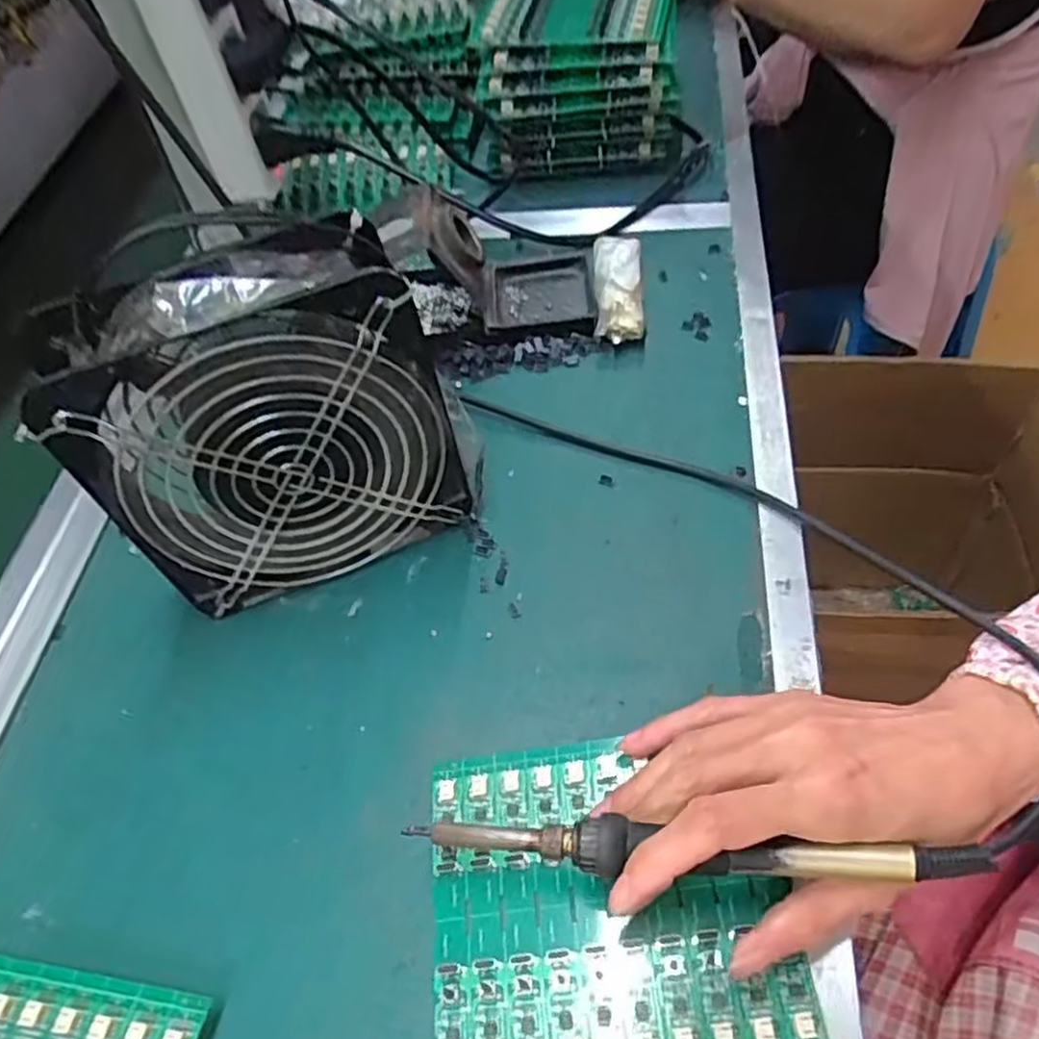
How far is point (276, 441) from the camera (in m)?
0.32
